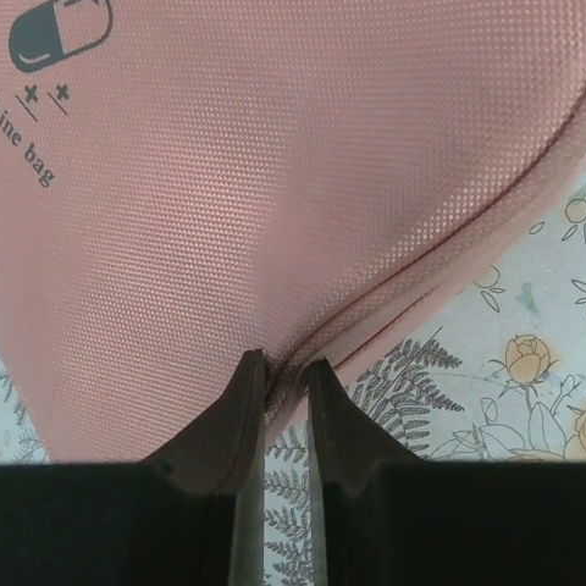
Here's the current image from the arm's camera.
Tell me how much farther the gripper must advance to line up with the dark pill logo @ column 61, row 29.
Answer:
About 0.073 m
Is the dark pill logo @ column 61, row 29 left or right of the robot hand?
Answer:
Left
